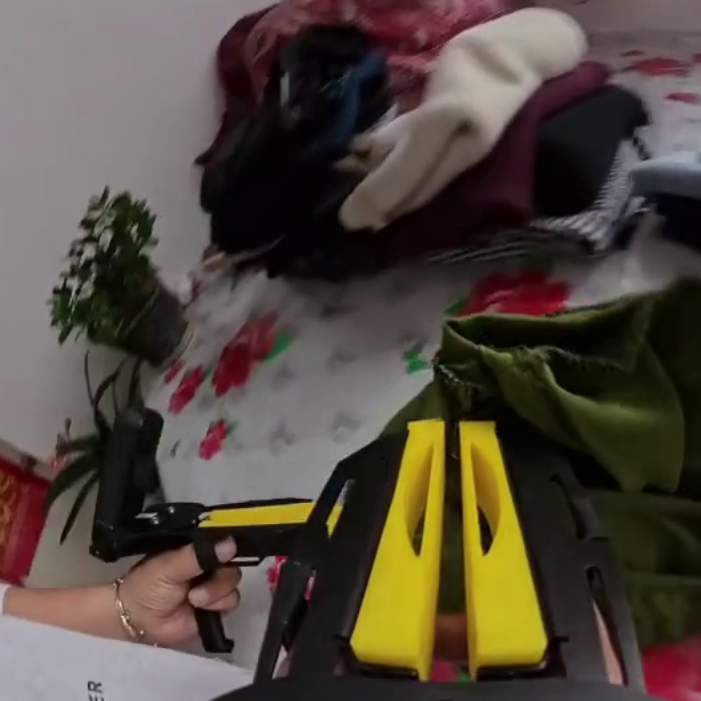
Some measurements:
Q1. distance camera the potted plant at (x=116, y=298)
Report lengths in cm. Return JSON.
A1. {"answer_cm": 86.1}

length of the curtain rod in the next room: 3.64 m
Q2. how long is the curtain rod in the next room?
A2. 3.64 m

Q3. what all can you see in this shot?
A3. a pile of clothes, some green fabric, a floral sheet, plants, a hand with a bracelet, and black and yellow grippers.

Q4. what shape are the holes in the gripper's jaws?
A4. long, narrow and rounded

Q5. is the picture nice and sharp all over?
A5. no, it's a bit soft, and the pile of clothes at the top looks blurry.

